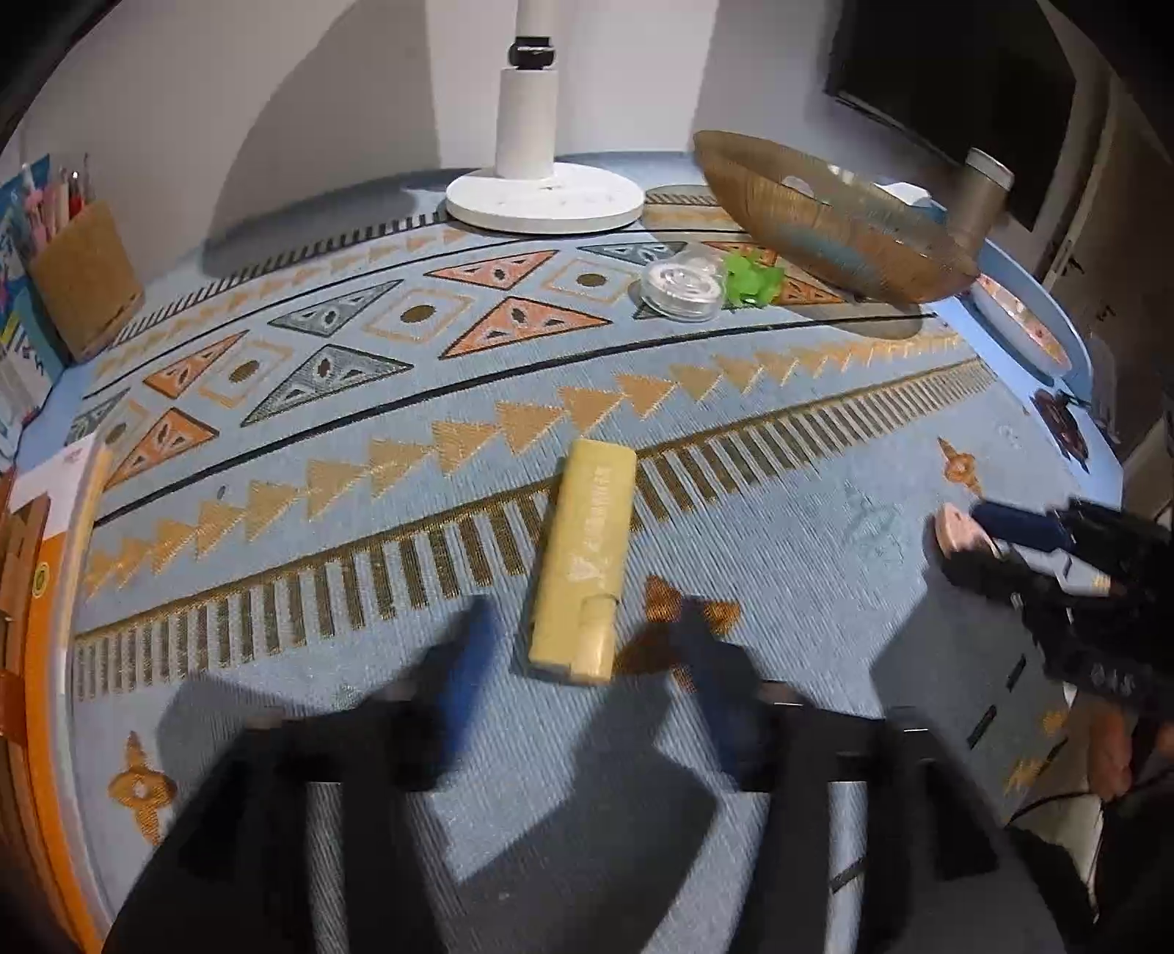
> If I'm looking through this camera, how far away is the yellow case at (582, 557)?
about 0.130 m
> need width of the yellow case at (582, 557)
about 0.025 m
